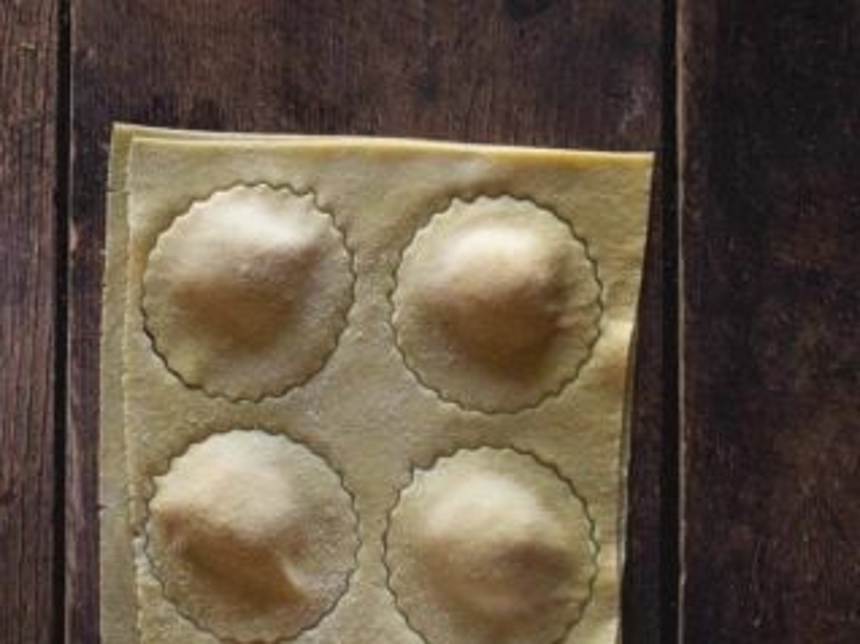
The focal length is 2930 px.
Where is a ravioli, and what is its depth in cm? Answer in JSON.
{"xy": [496, 304], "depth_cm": 83.0}
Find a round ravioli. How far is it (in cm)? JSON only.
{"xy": [252, 537], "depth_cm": 82.5}
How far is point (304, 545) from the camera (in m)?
0.833
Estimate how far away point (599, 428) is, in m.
0.839
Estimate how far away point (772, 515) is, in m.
0.841
